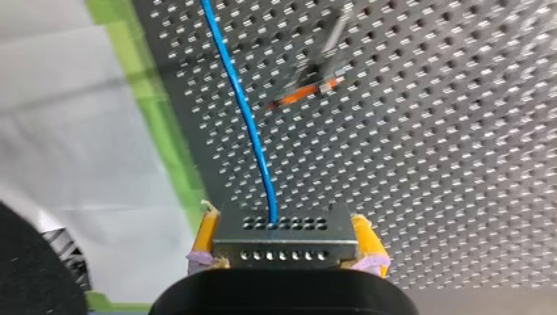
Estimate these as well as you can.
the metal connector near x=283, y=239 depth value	11.3 centimetres.
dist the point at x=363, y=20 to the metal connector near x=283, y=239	27.5 centimetres.
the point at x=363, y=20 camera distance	33.6 centimetres.
